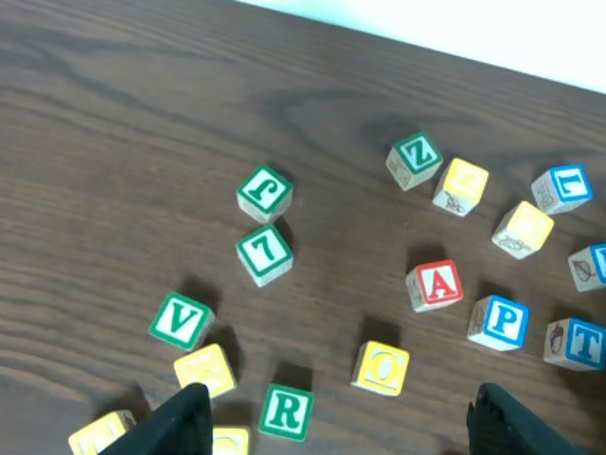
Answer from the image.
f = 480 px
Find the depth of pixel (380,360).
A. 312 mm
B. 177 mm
A
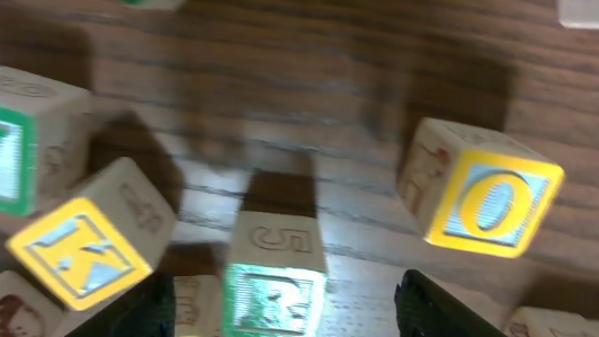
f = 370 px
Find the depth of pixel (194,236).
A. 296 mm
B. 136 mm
B
